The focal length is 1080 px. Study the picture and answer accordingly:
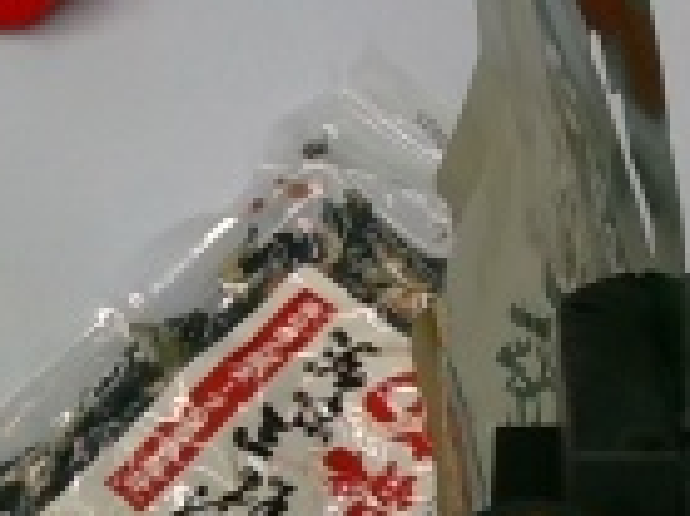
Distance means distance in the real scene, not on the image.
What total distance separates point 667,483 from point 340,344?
243 millimetres

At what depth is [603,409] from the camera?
0.081m

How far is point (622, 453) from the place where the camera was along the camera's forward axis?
2.98 inches

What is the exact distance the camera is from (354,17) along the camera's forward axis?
1.288 feet

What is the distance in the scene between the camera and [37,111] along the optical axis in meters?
0.374

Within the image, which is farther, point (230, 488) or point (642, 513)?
point (230, 488)

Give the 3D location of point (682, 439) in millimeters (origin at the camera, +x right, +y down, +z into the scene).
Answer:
(25, 14, 77)

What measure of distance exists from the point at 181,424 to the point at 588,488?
0.779ft

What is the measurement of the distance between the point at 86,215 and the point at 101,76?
0.174ft

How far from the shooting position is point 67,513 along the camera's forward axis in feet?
0.965

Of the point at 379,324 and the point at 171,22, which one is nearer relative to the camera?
the point at 379,324

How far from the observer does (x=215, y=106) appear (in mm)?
375

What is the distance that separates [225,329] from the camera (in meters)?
0.319

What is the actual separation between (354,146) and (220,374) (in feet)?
0.300

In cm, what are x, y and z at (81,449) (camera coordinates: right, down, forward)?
(-6.7, 5.0, 30.1)

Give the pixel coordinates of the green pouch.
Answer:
(563, 161)

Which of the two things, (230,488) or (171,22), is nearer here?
(230,488)

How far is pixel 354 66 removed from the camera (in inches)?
15.06
